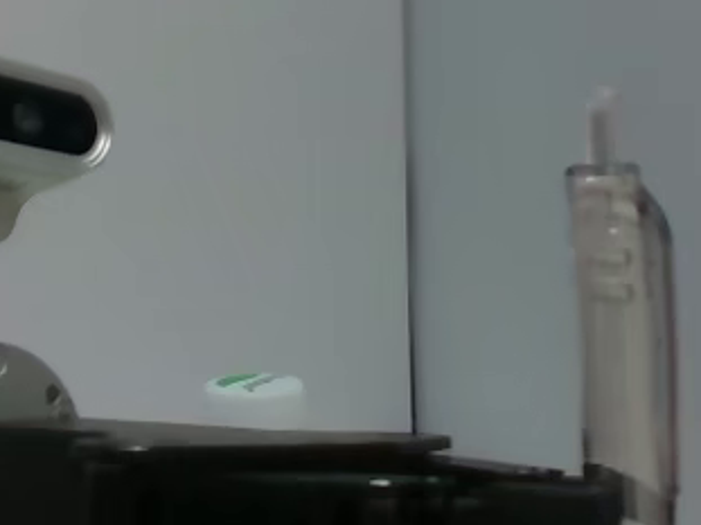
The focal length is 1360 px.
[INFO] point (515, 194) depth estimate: 81.3cm
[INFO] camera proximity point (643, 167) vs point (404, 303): Point (643, 167)
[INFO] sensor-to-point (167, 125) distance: 83.6cm
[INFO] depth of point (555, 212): 77.6cm
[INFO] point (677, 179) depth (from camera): 68.3cm
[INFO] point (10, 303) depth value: 80.6cm
